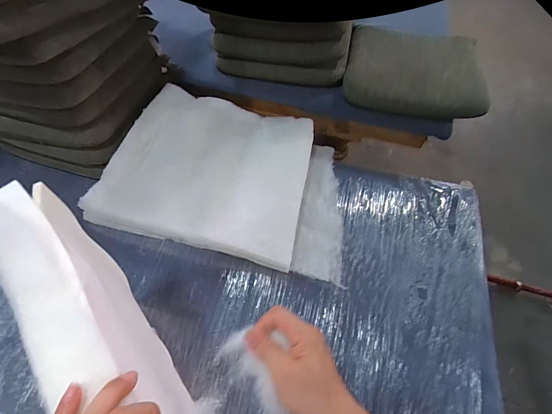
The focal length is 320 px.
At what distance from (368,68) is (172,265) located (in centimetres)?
83.7

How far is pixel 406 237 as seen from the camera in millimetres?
900

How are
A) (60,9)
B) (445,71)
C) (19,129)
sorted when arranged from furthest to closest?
(445,71), (19,129), (60,9)

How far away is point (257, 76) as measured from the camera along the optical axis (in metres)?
1.068

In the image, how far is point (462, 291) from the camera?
79.9 centimetres

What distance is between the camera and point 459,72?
3.360 ft

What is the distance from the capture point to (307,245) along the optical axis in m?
0.870

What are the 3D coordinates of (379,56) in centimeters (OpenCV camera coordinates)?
(33.9, -49.6, 105.4)

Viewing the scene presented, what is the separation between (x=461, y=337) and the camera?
75.2 cm

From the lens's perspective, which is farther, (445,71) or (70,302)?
(445,71)

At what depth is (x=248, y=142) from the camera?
3.151ft

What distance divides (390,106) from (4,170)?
1189mm

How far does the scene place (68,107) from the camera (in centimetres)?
79.6

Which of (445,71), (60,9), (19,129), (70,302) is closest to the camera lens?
(70,302)

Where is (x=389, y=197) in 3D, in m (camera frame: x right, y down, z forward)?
(0.347, -0.028, 0.975)

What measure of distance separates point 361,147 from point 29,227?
1.861m

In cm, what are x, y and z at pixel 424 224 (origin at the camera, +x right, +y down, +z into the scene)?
(42.5, 5.1, 91.7)

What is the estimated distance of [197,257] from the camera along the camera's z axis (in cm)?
83.7

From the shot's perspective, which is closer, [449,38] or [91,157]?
[91,157]

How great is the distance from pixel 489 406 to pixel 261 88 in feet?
3.405

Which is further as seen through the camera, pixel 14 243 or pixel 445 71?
pixel 445 71

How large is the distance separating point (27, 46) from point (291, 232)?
679 millimetres

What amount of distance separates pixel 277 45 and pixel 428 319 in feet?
2.907
